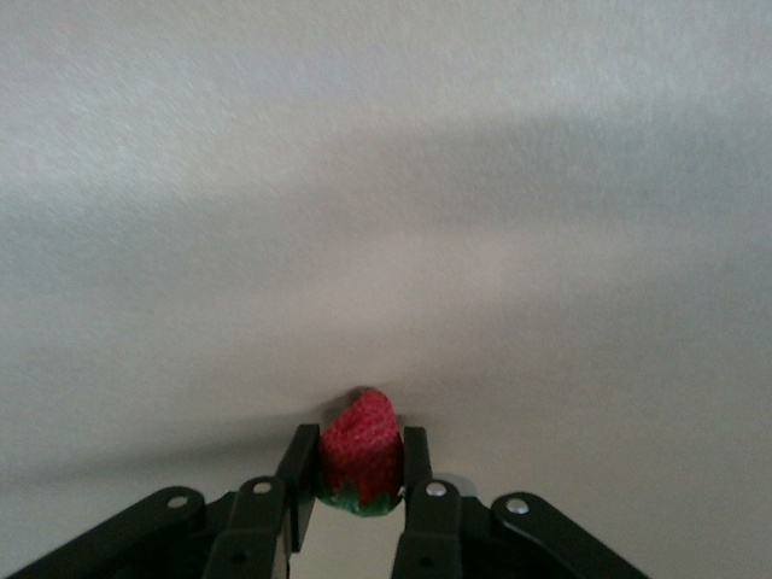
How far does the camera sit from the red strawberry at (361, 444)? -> About 14.2 centimeters.
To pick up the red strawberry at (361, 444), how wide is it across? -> About 2.6 centimeters.
